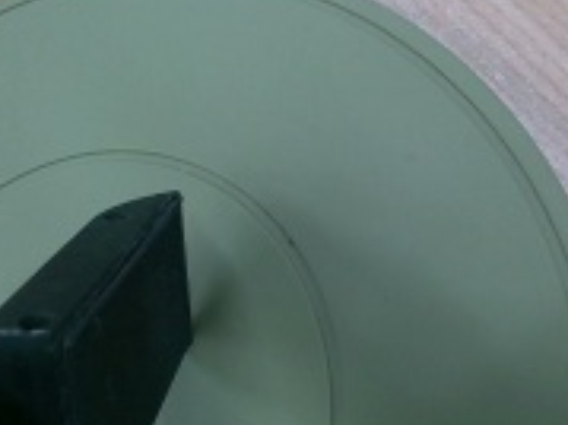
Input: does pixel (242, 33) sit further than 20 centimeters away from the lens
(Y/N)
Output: N.
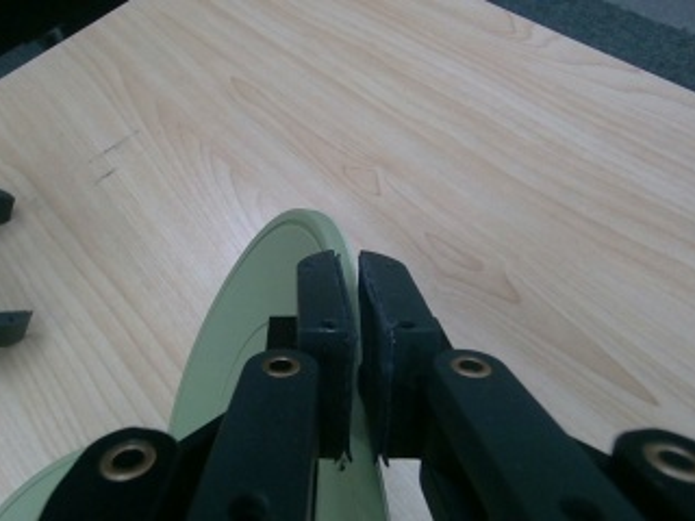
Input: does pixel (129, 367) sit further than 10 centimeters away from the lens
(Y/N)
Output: Y.
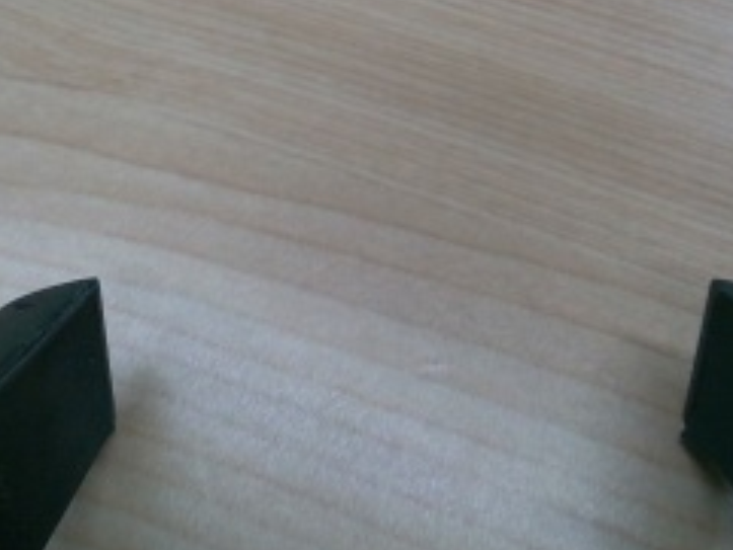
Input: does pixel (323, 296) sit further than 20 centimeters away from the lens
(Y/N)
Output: N.
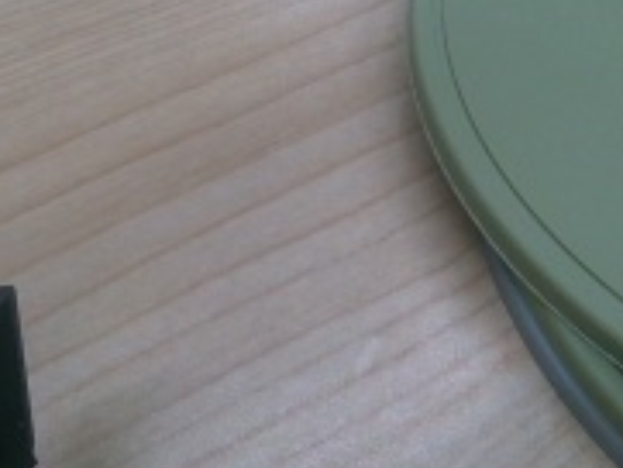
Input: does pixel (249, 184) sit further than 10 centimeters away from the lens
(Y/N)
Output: Y.
